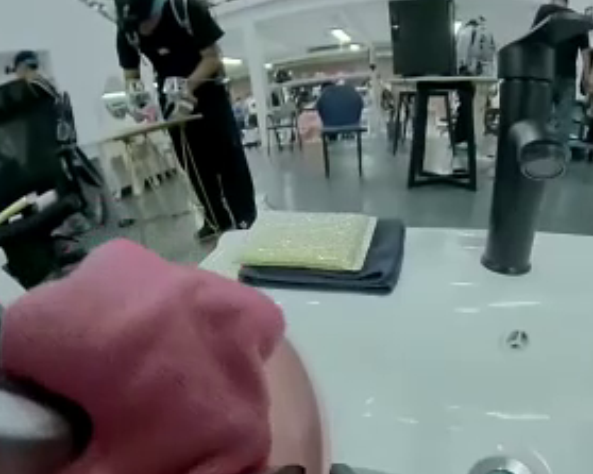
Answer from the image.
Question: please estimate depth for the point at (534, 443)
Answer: The z-distance from the camera to the point at (534, 443) is 143 mm.

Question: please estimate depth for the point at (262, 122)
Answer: The z-distance from the camera to the point at (262, 122) is 4370 mm.

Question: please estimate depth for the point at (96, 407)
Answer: The z-distance from the camera to the point at (96, 407) is 68 mm.

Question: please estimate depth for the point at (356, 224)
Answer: The z-distance from the camera to the point at (356, 224) is 316 mm.

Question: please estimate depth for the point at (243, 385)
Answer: The z-distance from the camera to the point at (243, 385) is 87 mm.

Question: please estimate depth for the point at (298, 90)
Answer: The z-distance from the camera to the point at (298, 90) is 4358 mm.

